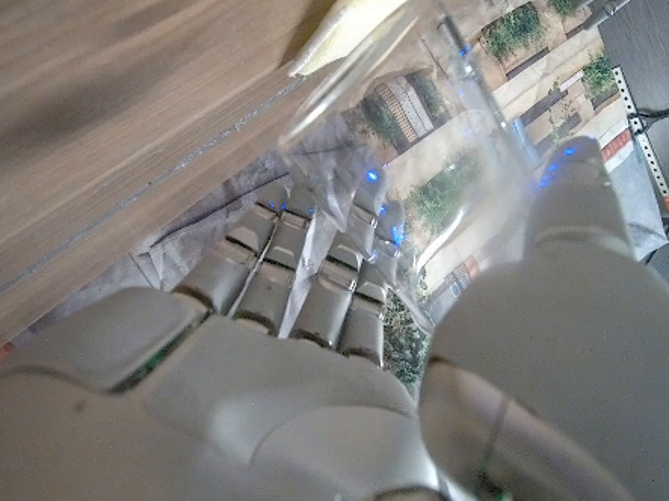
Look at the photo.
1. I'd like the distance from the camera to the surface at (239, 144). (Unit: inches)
16.3 in
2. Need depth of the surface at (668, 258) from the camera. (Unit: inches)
73.1 in
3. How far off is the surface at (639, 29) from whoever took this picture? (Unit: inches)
65.6 in
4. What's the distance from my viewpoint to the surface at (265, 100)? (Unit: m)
0.329 m
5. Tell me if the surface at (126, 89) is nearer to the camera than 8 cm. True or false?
false
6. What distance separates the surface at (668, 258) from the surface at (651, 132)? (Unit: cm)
65.1 cm
